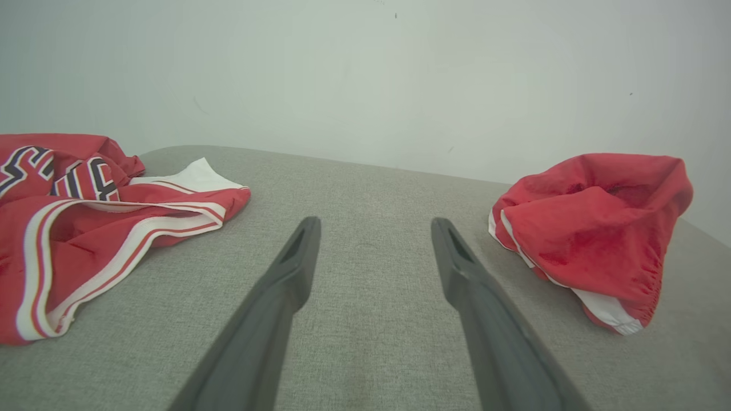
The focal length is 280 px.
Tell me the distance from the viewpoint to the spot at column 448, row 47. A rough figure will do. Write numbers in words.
five hundred fifty-one millimetres
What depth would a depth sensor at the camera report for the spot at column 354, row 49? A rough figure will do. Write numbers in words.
five hundred fifty-one millimetres
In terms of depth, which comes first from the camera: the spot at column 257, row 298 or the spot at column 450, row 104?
the spot at column 257, row 298
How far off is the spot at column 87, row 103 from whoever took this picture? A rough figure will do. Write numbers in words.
five hundred eighty-six millimetres
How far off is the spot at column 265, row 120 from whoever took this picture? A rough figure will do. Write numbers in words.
six hundred seventeen millimetres
